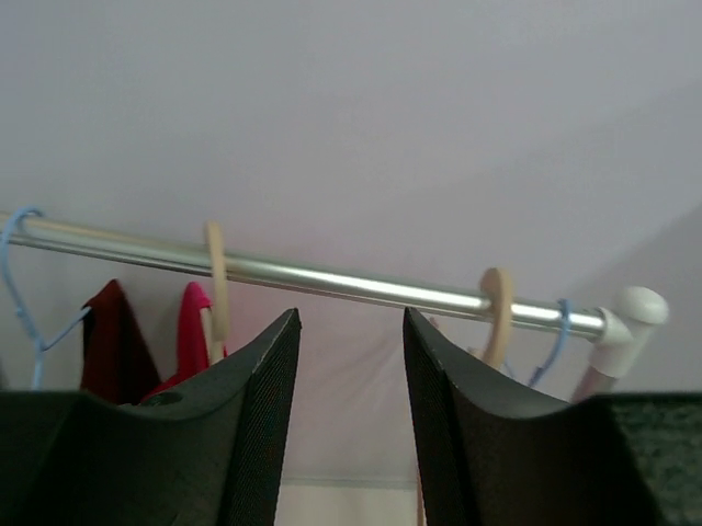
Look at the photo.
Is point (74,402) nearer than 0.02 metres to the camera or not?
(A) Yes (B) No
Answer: B
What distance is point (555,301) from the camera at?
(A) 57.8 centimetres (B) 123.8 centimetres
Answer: A
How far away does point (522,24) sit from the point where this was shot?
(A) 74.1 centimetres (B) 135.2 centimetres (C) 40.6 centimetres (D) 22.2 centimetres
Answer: C
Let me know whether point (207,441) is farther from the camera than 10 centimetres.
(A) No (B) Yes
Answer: A
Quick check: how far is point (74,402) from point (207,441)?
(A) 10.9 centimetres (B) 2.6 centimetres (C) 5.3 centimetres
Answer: B
